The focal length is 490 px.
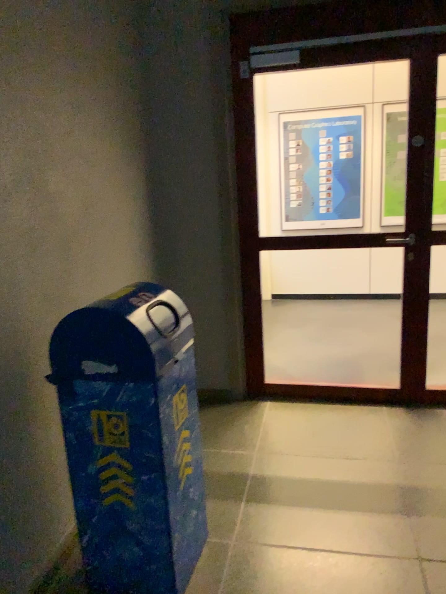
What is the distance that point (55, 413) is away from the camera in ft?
6.37

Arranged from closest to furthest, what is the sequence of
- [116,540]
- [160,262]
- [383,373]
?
[116,540]
[160,262]
[383,373]

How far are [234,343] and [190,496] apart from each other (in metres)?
1.41

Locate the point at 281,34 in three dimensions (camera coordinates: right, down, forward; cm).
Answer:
(34, -146, 281)

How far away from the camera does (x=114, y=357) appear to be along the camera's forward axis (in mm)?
1545

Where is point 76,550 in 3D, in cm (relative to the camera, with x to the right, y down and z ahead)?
(-59, 105, 198)

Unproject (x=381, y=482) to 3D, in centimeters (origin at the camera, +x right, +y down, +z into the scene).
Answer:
(76, 92, 236)

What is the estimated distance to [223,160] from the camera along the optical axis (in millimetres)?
2980

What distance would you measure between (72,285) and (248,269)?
1.29 m

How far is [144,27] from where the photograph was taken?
2.88 m

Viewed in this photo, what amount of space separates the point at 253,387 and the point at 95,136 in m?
1.89

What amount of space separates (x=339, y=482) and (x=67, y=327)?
5.11 ft

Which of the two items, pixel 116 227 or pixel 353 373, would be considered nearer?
pixel 116 227

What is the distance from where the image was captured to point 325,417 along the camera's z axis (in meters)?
3.04

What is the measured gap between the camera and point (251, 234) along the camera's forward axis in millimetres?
3115

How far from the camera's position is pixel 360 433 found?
9.25 feet

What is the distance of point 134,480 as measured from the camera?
1626 millimetres

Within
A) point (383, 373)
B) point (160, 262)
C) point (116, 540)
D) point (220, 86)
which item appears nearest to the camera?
point (116, 540)

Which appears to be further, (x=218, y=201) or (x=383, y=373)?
(x=383, y=373)

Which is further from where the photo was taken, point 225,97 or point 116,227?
point 225,97

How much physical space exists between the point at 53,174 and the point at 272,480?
1.73m

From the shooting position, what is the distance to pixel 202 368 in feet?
10.9

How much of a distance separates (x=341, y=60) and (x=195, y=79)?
0.85 m
